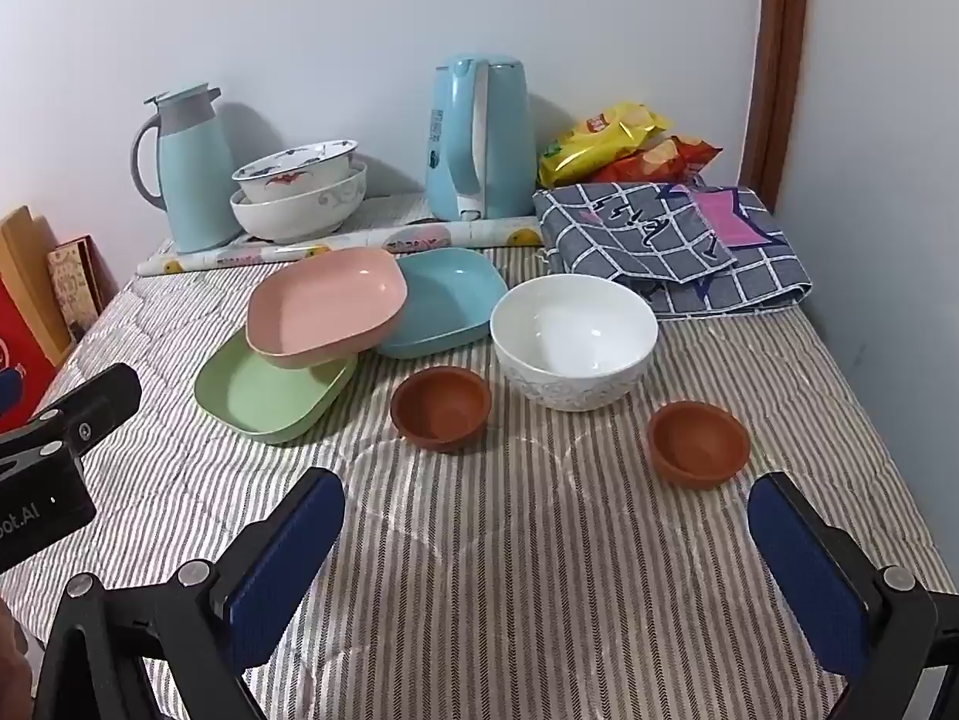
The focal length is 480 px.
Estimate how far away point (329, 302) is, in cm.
40.2
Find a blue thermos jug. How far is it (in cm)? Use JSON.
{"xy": [187, 170], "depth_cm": 48.6}
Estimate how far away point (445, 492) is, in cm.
29.9
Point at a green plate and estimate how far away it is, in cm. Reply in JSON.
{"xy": [272, 386], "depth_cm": 36.6}
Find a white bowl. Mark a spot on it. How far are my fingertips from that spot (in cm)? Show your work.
Where the fingertips would meet: pixel (550, 468), depth ≈ 12.9 cm
White bowl: pixel (574, 340), depth ≈ 39.2 cm
Ahead = object depth - fingertip depth = 39.2 - 12.9 = 26.3 cm
Right of the fingertips ≈ 2.2 cm
Down from the fingertips ≈ -3.4 cm
Total distance = √(ahead² + right² + down²) = √(26.3² + 2.2² + (-3.4)²) = 26.6 cm
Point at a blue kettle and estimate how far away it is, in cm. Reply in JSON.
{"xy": [472, 135], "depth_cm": 45.6}
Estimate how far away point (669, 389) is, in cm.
37.6
